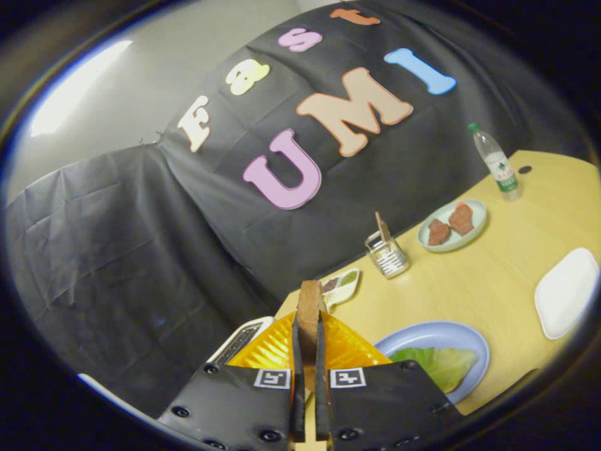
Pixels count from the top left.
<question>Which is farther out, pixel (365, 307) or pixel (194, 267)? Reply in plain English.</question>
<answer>Pixel (194, 267) sits farther back.</answer>
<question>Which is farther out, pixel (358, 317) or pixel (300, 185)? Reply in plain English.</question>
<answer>Pixel (300, 185) sits farther back.</answer>
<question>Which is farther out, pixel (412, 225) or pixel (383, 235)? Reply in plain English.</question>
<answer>Pixel (412, 225) sits farther back.</answer>
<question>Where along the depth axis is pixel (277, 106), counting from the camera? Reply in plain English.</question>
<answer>The depth is 74.2 centimeters.</answer>
